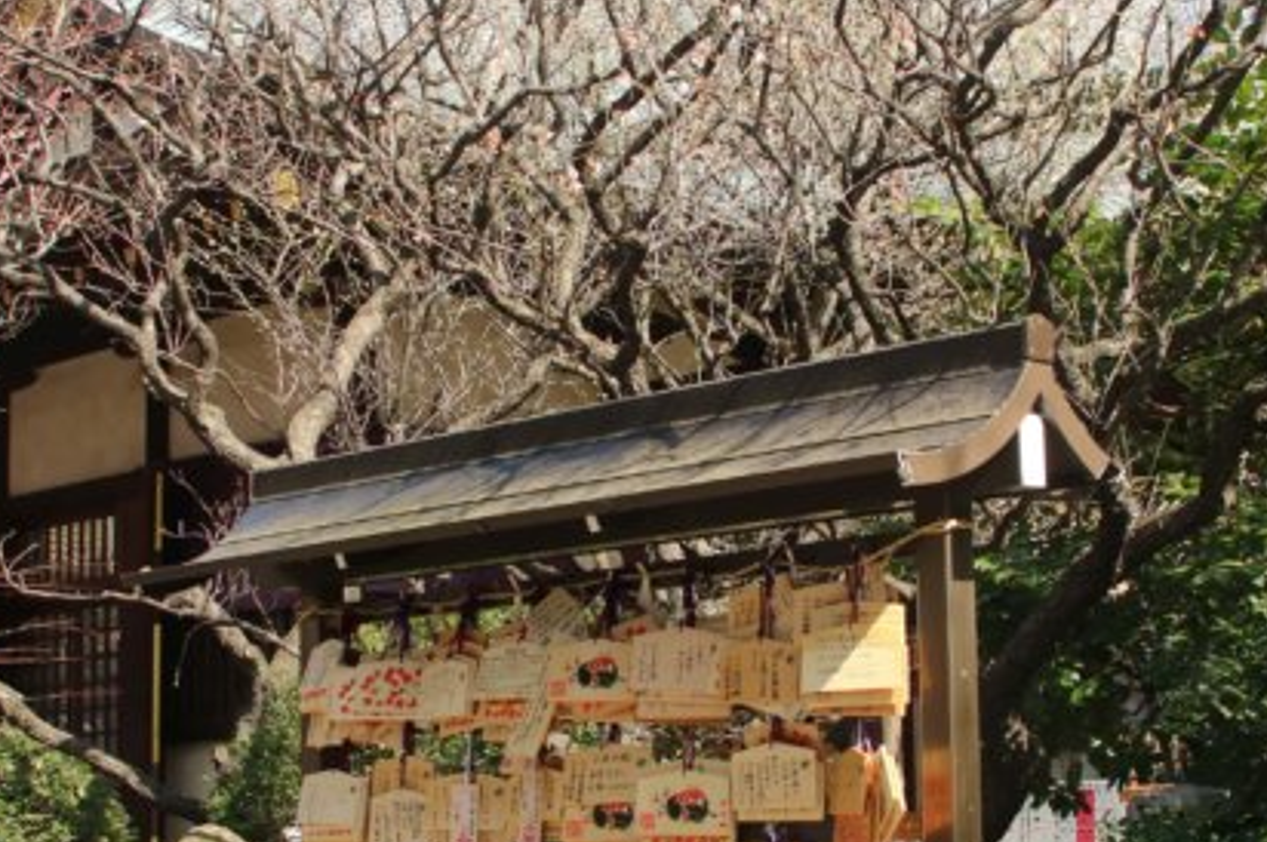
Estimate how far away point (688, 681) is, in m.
4.840
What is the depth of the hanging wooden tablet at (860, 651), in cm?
448.0
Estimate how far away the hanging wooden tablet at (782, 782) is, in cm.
462.1
